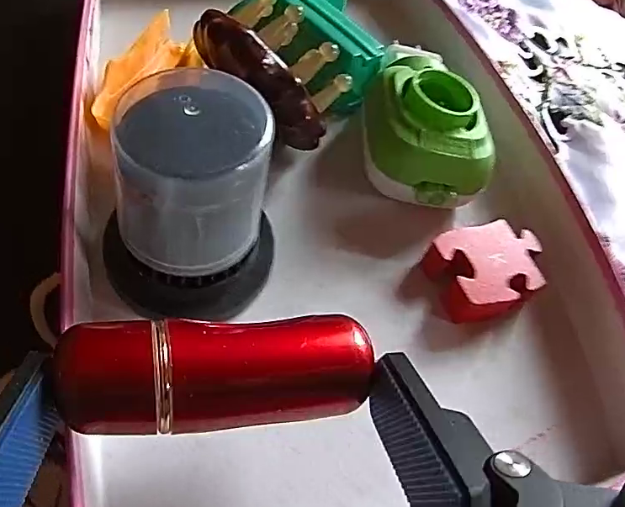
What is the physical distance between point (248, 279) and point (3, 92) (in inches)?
5.93

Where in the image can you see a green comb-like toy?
(303, 39)

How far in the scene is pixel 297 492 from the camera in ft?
0.47

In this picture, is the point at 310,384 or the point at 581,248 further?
the point at 581,248

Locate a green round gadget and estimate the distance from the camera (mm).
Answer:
(429, 136), 181 mm

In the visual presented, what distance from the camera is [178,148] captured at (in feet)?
0.39

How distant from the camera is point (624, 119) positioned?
297 mm

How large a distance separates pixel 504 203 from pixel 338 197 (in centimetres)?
7.8

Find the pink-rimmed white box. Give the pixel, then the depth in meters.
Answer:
[597,259], 0.182 meters

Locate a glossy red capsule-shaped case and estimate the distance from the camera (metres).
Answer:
(214,376), 0.105 metres

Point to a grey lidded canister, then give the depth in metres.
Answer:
[189, 187], 0.119 metres

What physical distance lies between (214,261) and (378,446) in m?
0.08

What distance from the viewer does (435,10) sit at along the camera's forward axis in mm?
262

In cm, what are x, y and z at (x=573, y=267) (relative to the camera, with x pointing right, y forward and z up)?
(10.7, 19.2, -0.7)

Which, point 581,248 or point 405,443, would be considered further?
point 581,248

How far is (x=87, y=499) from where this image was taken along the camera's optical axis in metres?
0.11

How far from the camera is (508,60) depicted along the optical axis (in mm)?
295

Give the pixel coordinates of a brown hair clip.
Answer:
[261, 81]

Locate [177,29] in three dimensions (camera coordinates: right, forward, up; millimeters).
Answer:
(-67, 241, 115)

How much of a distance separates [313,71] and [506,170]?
10.8 cm

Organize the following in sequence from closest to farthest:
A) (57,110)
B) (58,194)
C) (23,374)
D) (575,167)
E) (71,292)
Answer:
(23,374) < (71,292) < (58,194) < (57,110) < (575,167)

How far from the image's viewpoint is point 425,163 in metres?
0.18

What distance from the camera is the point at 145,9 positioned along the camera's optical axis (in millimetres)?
246
